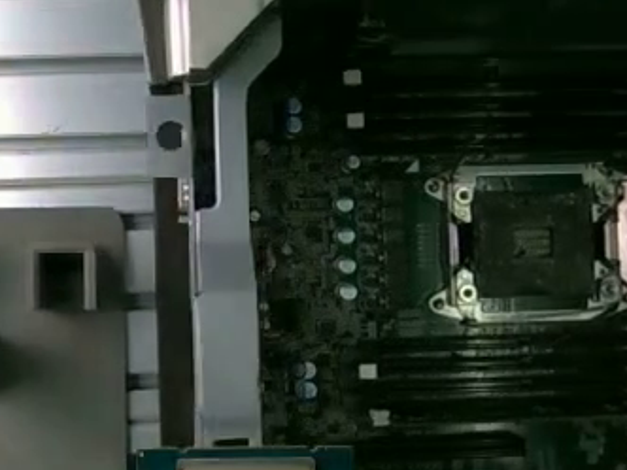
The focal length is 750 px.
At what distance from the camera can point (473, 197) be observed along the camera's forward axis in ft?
1.231

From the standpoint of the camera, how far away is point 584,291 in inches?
15.01

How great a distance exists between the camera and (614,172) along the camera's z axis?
389 mm

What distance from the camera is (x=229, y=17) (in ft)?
0.692

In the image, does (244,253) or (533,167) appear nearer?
(244,253)

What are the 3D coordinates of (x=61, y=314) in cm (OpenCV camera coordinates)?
(-12.2, 3.8, 35.0)

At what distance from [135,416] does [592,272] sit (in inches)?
9.14

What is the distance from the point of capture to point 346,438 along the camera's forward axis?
1.173ft

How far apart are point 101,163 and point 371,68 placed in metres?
0.139

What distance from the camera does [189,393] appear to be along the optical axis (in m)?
0.348

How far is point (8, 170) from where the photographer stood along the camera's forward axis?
35.7 centimetres

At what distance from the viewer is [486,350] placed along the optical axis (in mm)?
373

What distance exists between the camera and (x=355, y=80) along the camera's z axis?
0.353 metres

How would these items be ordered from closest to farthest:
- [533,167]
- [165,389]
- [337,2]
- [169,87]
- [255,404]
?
[255,404] → [337,2] → [169,87] → [165,389] → [533,167]

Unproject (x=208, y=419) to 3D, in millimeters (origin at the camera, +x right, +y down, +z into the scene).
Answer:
(-28, 50, 199)

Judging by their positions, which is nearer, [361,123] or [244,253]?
[244,253]

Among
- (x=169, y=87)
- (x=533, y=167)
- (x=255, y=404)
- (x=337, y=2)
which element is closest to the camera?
(x=255, y=404)

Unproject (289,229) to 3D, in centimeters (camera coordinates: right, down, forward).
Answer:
(-1.2, -0.3, 36.0)

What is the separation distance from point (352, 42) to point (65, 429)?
22.7 cm

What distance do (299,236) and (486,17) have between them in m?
0.125

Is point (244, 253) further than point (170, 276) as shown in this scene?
No

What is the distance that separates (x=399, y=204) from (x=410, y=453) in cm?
11.8

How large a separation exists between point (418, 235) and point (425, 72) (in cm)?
7.8
